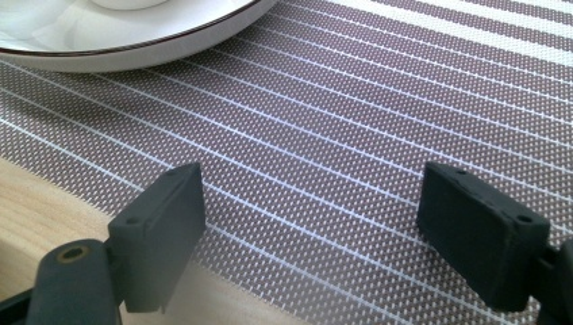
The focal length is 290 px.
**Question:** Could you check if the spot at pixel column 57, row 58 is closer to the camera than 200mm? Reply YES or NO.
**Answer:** YES

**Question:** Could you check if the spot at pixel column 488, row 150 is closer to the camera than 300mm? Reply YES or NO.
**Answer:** YES

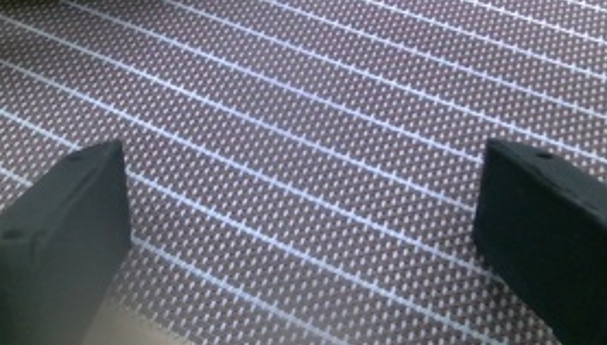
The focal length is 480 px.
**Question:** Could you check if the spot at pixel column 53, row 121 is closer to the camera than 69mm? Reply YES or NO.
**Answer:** NO

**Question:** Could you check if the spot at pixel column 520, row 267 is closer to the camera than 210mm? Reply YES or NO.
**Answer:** YES

